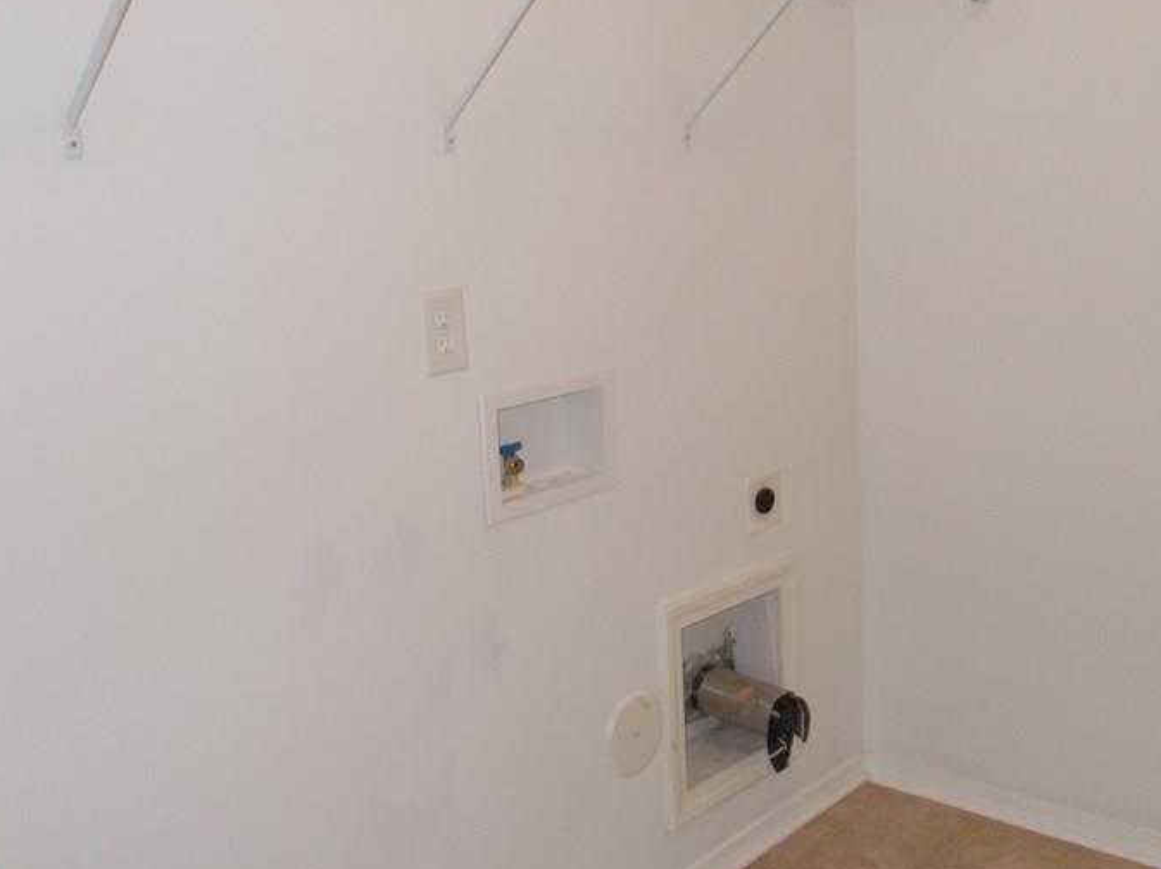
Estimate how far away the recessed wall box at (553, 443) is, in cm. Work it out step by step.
Edges: (602, 382), (491, 523)
Physical size ≈ 29.8 cm
Size in the image = √((602 - 491)² + (523 - 382)²) = 179 px
Focal length ≈ 1330 px
Depth = focal length × physical size / size in the image = 1330 × 29.8 / 179 = 221.4 cm
